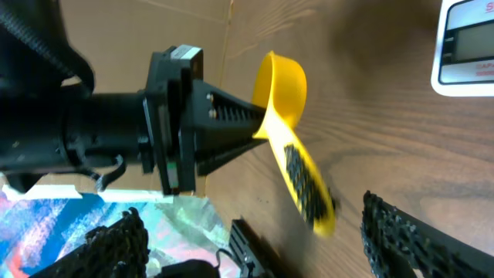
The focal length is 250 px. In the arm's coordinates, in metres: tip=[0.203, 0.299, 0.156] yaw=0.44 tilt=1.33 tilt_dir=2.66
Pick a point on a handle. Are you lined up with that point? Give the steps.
Handle: pixel (303, 177)
Spot straight below the gripper: right of the picture
Offset right in the picture ≈ 0.008 m, after correcting for the viewing angle (in raw pixels, the point is left of the landing spot)
Offset up in the picture ≈ 0.020 m
Picture right, in the arm's axes = (cos(yaw), sin(yaw)) = (cos(0.44), sin(0.44)) = (0.905, 0.426)
Picture up, in the arm's axes = (-sin(yaw), cos(yaw)) = (-0.426, 0.905)
Move = offset right × picture right + offset up × picture up = 0.008 × (0.905, 0.426) + 0.020 × (-0.426, 0.905) = (-0.001, 0.022) m
New position = tip + move = (0.203, 0.299) + (-0.001, 0.022) = (0.202, 0.321) m
Length of the move = √((-0.001)² + 0.022²) = 0.022 m
Lined up (within 0.02 m)? 0.022 ≥ 0.02, so no
